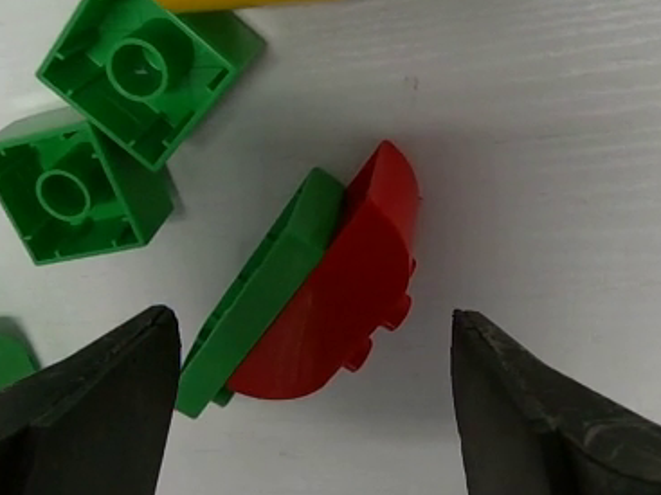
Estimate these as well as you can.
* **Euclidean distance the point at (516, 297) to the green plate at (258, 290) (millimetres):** 69
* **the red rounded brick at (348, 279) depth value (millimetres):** 150
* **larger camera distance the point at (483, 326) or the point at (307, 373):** point at (307, 373)
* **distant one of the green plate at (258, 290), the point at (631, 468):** green plate at (258, 290)
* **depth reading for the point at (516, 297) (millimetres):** 181
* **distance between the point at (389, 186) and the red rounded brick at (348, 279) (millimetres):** 22
